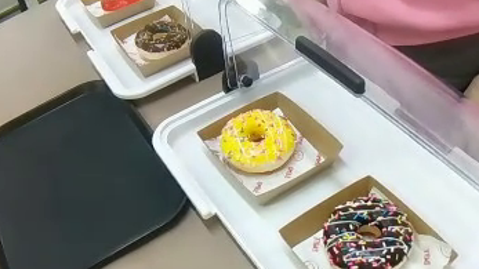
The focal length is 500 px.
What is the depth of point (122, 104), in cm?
76.2
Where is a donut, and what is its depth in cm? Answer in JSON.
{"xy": [367, 232], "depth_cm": 50.1}
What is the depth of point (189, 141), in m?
0.656
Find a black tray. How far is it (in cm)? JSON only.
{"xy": [76, 189], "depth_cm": 65.9}
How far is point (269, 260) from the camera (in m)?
0.516
